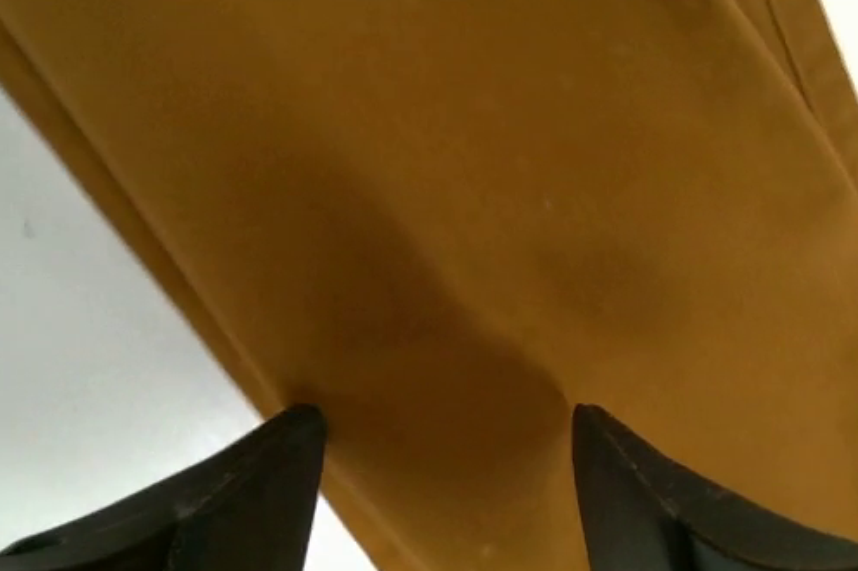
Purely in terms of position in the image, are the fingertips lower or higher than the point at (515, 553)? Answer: In the image, the fingertips appear higher than the point at (515, 553).
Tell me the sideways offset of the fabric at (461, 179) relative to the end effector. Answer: Close to 3 mm right.
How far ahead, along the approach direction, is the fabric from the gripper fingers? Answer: Estimated 52 mm.
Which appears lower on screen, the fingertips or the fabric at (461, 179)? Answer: In the camera image, the fingertips appear lower than the fabric at (461, 179).
